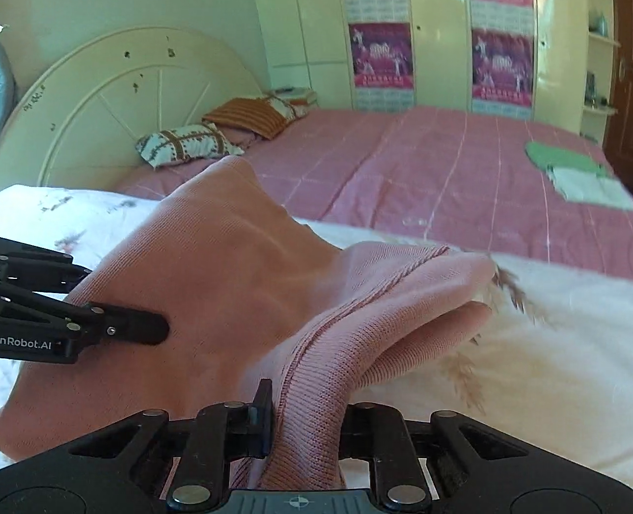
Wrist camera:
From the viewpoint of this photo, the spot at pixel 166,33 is 57.0 inches away.
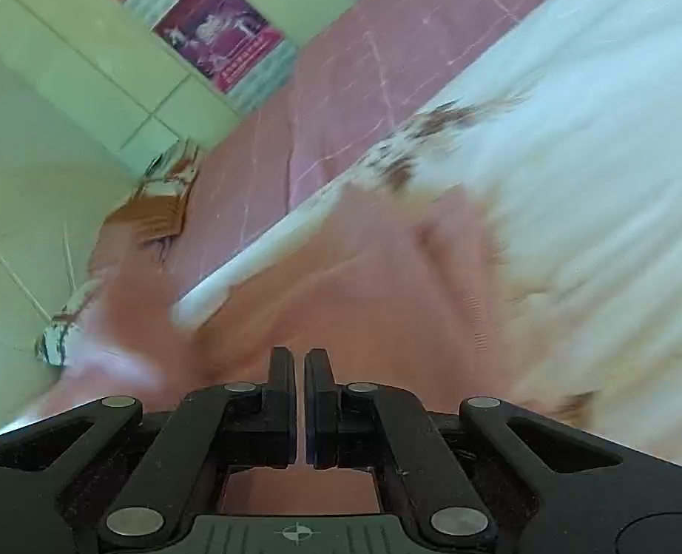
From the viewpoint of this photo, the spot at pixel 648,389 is 6.0 inches away.
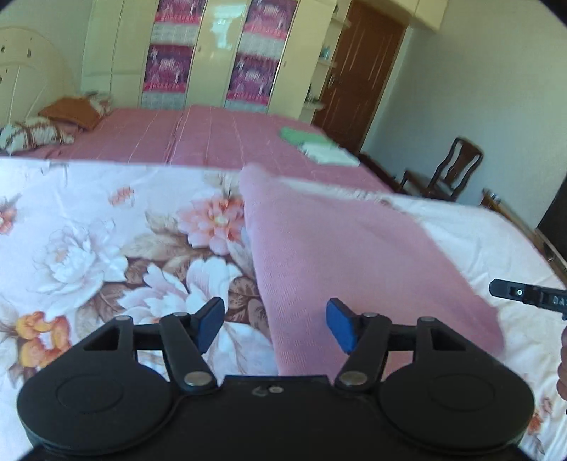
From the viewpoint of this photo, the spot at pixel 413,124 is 99.9 inches away.
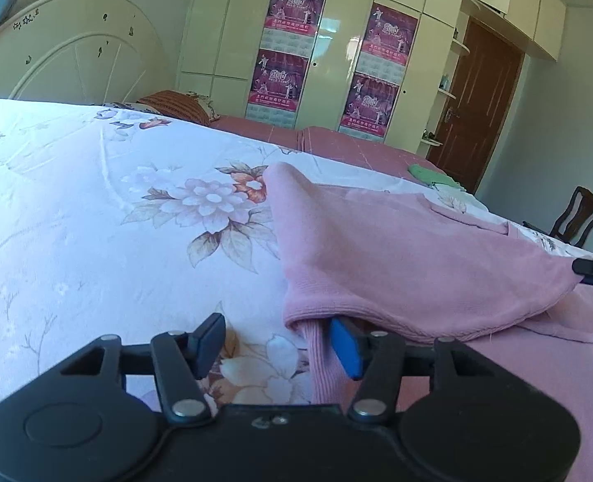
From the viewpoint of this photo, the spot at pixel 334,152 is 57.9 inches away.
